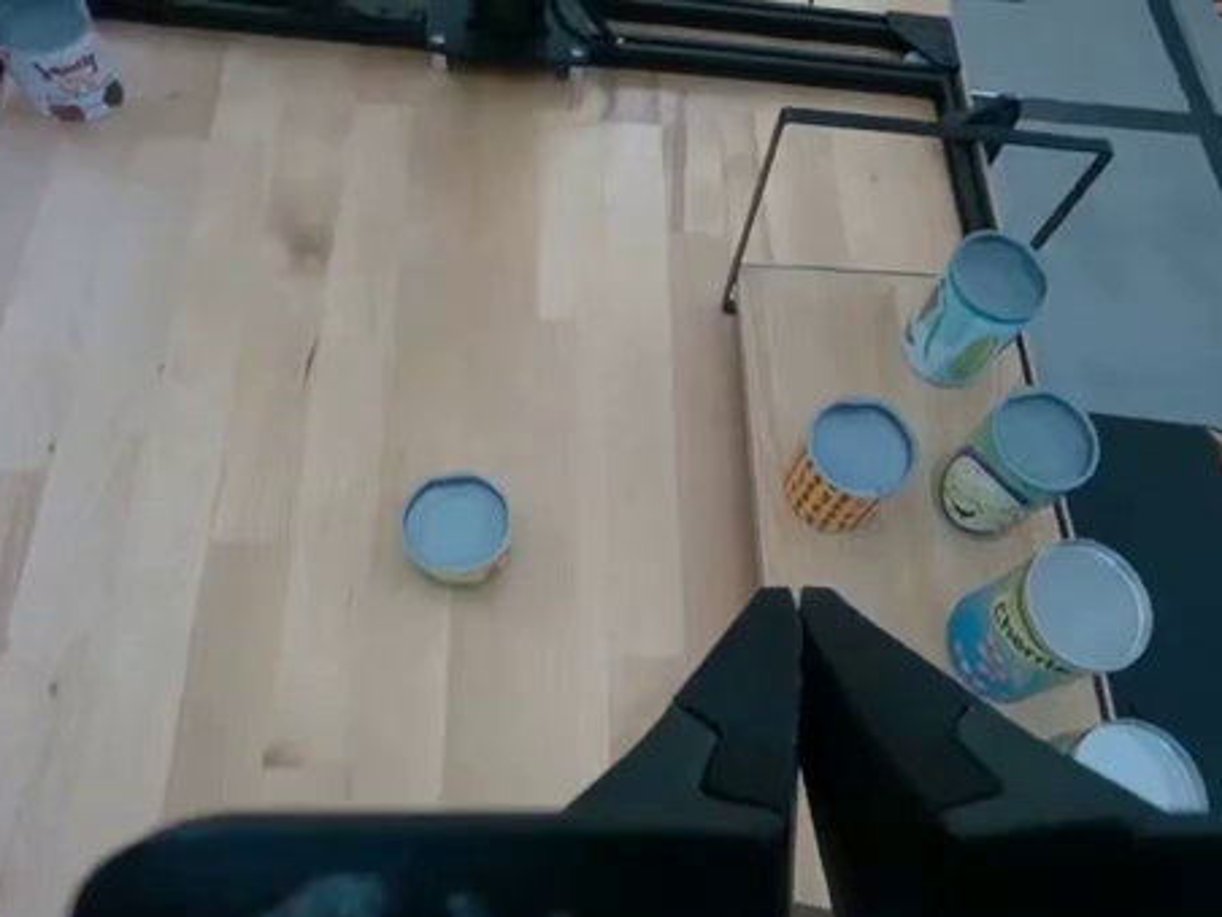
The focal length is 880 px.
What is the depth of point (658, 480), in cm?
57.8
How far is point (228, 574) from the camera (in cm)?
50.8
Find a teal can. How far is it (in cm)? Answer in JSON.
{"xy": [990, 288], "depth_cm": 53.0}
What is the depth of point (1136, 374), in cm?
179.6
